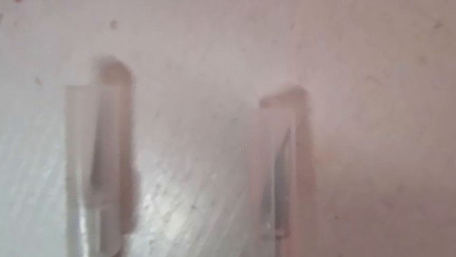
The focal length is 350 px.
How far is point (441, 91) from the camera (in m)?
0.090
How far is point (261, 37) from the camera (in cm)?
8.9
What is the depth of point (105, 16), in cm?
8.9
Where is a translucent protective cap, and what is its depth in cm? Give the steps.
Location: (93, 101)
Endpoints: (65, 173), (119, 173)
Size in the image = 119 - 65 = 54 px
Physical size ~ 1.4 cm
Depth = focal length * physical size / size in the image = 350 * 1.4 / 54 = 9.1 cm
